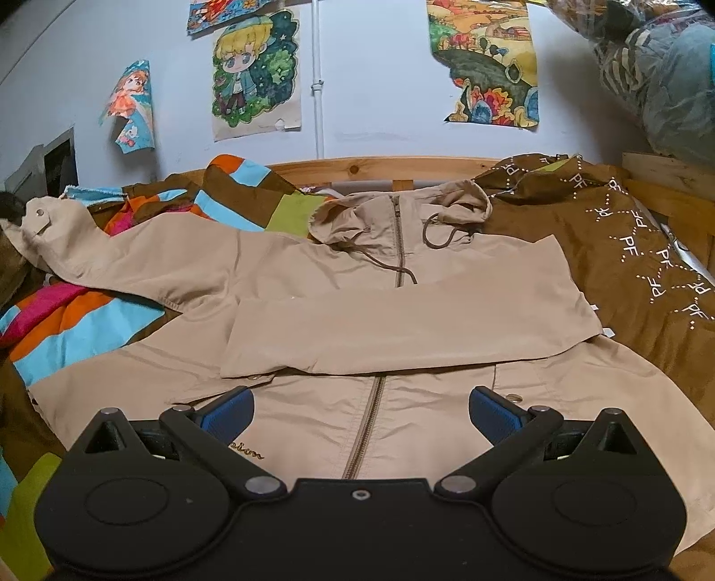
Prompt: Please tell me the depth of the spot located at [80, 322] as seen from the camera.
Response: 11.5 inches

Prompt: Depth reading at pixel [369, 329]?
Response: 15.7 inches

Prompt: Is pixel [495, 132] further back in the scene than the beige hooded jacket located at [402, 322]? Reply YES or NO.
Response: YES

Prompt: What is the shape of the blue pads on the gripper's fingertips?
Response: The blue pads are roughly rectangular.

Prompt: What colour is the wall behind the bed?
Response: The wall is a pale bluish white.

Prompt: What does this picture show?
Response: A two-fingered gripper faces a hooded zip-up jacket spread out on a bed with colourful bedding, with drawings stuck to the wall behind.

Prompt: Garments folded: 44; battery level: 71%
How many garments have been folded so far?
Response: 44 garments

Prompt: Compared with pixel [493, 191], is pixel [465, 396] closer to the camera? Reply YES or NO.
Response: YES

